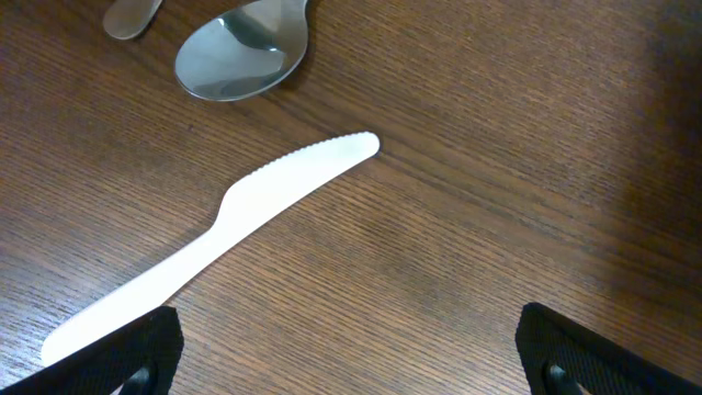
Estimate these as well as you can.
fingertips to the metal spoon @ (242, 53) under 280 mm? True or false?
True

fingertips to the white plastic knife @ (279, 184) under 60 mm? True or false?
False

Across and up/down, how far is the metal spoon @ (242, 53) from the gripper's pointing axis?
Left by 46 mm; up by 61 mm

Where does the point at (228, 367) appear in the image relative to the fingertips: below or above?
Below

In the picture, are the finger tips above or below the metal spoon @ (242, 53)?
Below

